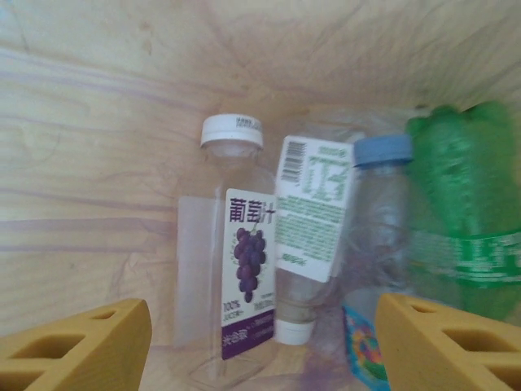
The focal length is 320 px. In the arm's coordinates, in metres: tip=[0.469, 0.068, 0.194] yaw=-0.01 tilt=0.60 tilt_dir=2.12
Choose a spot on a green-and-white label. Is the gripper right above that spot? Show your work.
Green-and-white label: at (313, 220)
Going straight down, the gripper lands at: (325, 251)
Error right in the picture ≈ -0.008 m
Error up in the picture ≈ 0.022 m
Picture right, in the arm's axes = (cos(yaw), sin(yaw)) = (cos(-0.01), sin(-0.01)) = (1.000, -0.010)
Picture up, in the arm's axes = (-sin(yaw), cos(yaw)) = (0.010, 1.000)
Move = error right × picture right + error up × picture up = -0.008 × (1.000, -0.010) + 0.022 × (0.010, 1.000) = (-0.008, 0.022) m
Goal = tip + move = (0.469, 0.068) + (-0.008, 0.022) = (0.461, 0.090) m
Distance to move = √((-0.008)² + 0.022²) = 0.023 m
Lined up (within 0.02 m)? 0.023 ≥ 0.02, so no
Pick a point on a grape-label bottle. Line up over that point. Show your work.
Grape-label bottle: at (244, 269)
Going straight down, the gripper lands at: (325, 251)
Error right in the picture ≈ -0.042 m
Error up in the picture ≈ -0.006 m
Picture right, in the arm's axes = (cos(yaw), sin(yaw)) = (cos(-0.01), sin(-0.01)) = (1.000, -0.010)
Picture up, in the arm's axes = (-sin(yaw), cos(yaw)) = (0.010, 1.000)
Move = error right × picture right + error up × picture up = -0.042 × (1.000, -0.010) + (-0.006) × (0.010, 1.000) = (-0.042, -0.006) m
Goal = tip + move = (0.469, 0.068) + (-0.042, -0.006) = (0.427, 0.062) m
Distance to move = √((-0.042)² + (-0.006)²) = 0.042 m
Lined up before the move (within 0.02 m)? 0.042 ≥ 0.02, so no
